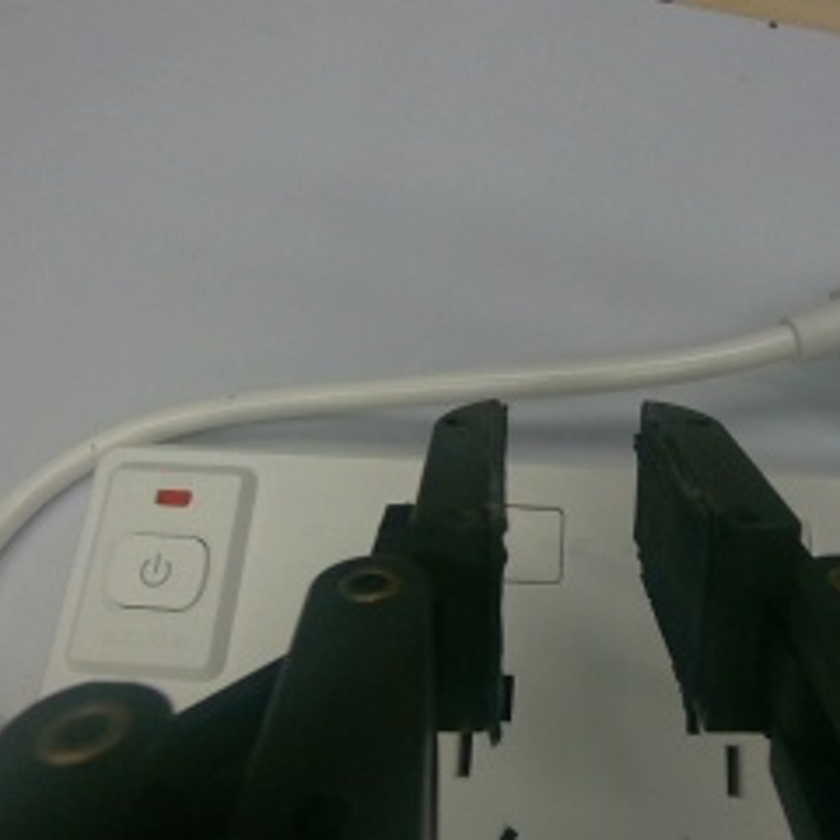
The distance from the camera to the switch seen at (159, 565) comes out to 13.9 cm.
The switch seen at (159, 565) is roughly 1.3 cm across.
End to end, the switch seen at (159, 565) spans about 1.8 cm.
